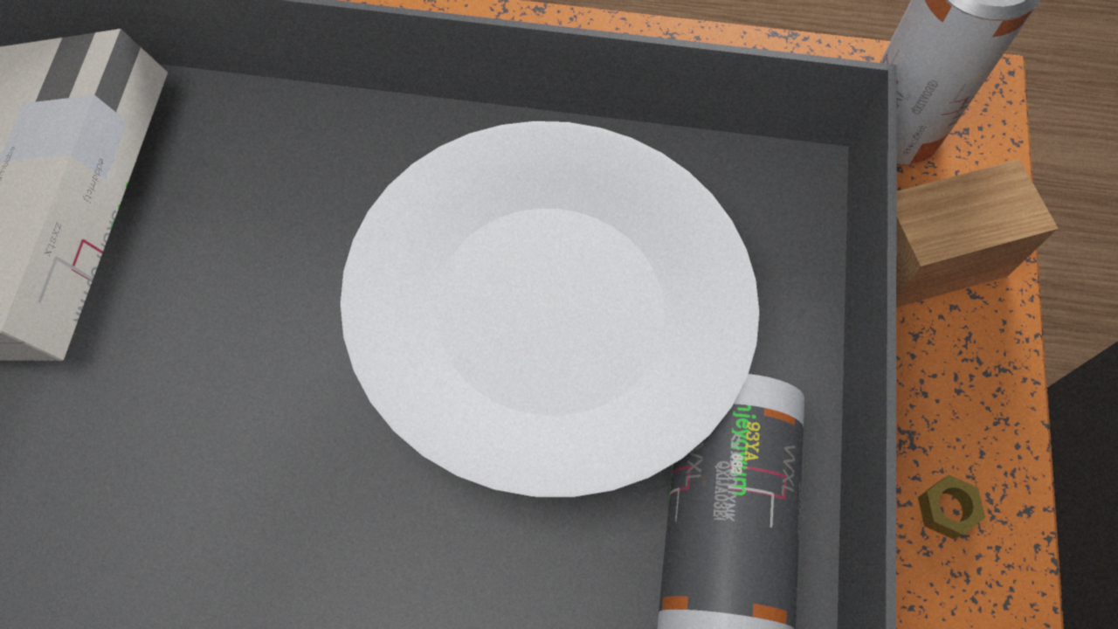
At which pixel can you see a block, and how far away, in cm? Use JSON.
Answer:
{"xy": [967, 231], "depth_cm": 47.6}

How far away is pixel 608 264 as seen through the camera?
18.79 inches

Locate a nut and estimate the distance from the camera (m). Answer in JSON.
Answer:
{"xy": [964, 498], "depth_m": 0.473}

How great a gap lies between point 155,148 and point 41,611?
261 mm

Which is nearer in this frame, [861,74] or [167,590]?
[167,590]

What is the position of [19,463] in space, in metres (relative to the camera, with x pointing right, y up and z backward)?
(-0.275, -0.076, -0.482)

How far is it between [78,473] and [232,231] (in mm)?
151

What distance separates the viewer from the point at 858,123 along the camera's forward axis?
0.537 meters

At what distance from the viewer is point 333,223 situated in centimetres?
53.6

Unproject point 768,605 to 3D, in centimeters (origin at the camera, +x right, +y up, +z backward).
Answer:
(8.9, -12.4, -40.2)

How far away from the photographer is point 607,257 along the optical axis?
1.571ft

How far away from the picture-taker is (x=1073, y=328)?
1497 millimetres

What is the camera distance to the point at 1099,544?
954mm

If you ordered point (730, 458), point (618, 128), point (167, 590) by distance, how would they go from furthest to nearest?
point (618, 128) → point (167, 590) → point (730, 458)

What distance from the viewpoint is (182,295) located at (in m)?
0.519

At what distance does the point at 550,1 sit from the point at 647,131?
127.3 cm

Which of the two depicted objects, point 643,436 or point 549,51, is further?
point 549,51

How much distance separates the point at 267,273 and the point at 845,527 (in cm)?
33.2

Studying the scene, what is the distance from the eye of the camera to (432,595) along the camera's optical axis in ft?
1.503
